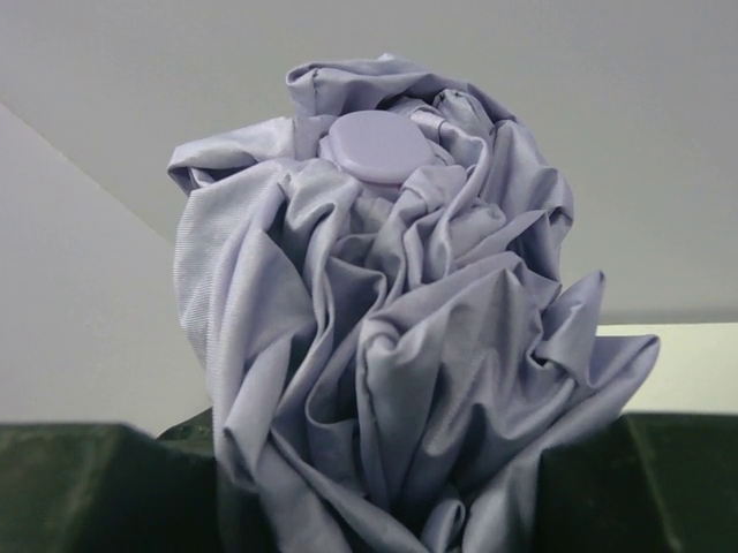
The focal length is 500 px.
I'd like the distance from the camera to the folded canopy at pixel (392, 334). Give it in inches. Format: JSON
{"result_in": 2.6}
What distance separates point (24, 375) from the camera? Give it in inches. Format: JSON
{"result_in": 28.7}
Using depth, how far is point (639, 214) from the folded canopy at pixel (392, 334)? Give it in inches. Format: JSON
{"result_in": 21.0}
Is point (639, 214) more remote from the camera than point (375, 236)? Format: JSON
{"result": true}
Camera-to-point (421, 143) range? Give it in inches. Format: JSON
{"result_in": 3.4}
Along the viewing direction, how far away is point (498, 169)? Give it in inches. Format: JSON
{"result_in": 3.5}
